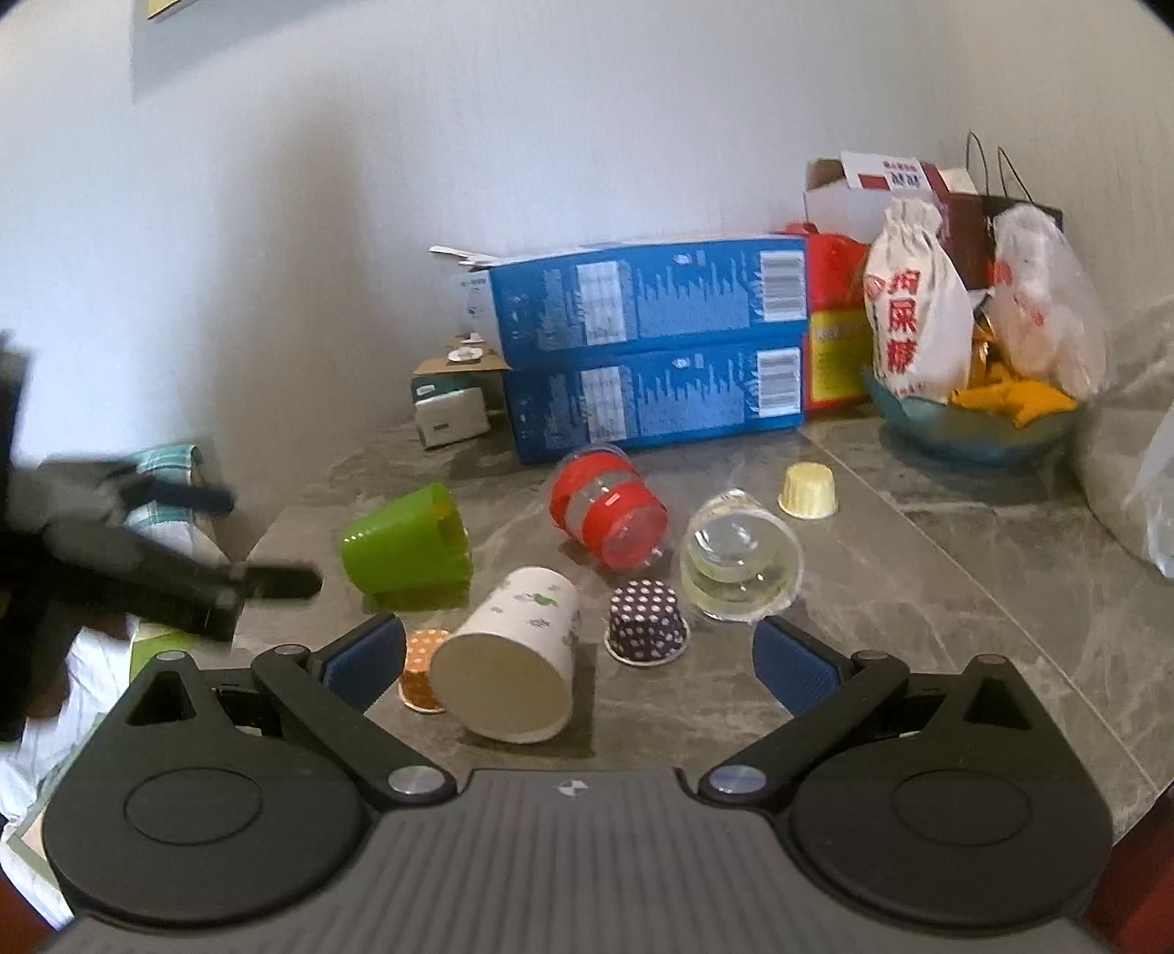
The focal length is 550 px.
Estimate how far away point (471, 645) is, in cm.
23.7
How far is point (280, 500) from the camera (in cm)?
82.5
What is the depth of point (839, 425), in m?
0.544
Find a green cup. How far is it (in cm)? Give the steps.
Pixel: (405, 555)
Edges: (386, 505), (430, 604)
Apparent size = √((430 - 386)² + (604 - 505)²) = 108 px
Real size ≈ 7.8 cm
Depth = focal length · real size / apparent size = 550 · 7.8 / 108 = 39.7 cm
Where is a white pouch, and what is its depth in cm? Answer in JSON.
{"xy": [919, 303], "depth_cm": 39.1}
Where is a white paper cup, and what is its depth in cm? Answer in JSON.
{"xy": [503, 674], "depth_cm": 24.0}
